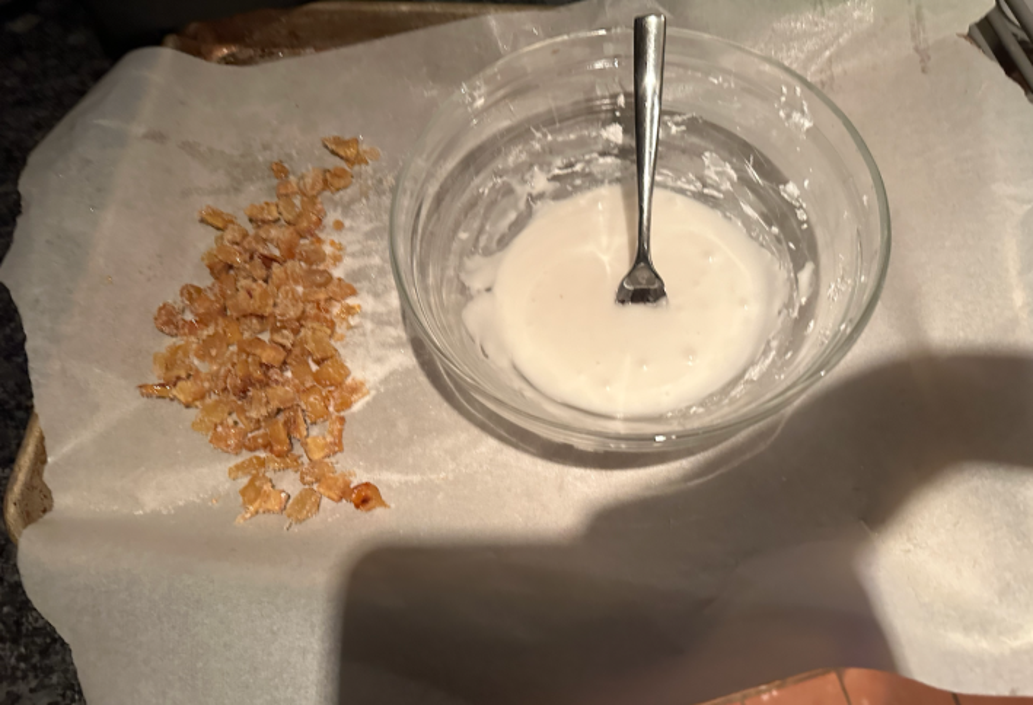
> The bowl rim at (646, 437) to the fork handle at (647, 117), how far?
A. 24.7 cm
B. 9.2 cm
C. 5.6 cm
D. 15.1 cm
D. 15.1 cm
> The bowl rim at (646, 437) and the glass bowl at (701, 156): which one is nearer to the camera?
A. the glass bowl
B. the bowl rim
B. the bowl rim
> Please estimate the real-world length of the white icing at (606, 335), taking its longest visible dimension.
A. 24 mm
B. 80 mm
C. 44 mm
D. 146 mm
D. 146 mm
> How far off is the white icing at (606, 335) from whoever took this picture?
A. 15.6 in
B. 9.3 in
A. 15.6 in
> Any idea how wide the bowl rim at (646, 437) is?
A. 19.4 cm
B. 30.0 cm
A. 19.4 cm
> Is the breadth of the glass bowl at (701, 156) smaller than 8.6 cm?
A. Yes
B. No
B. No
